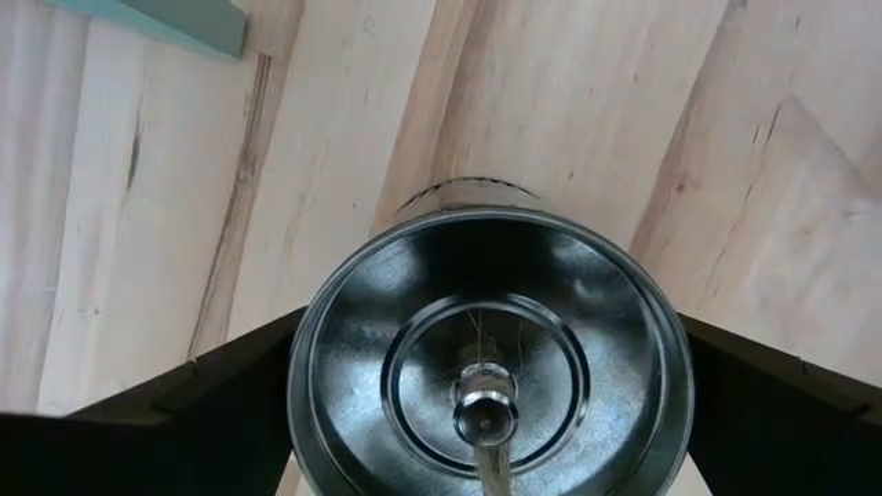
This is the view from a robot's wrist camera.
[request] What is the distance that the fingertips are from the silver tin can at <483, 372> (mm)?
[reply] It's 24mm.
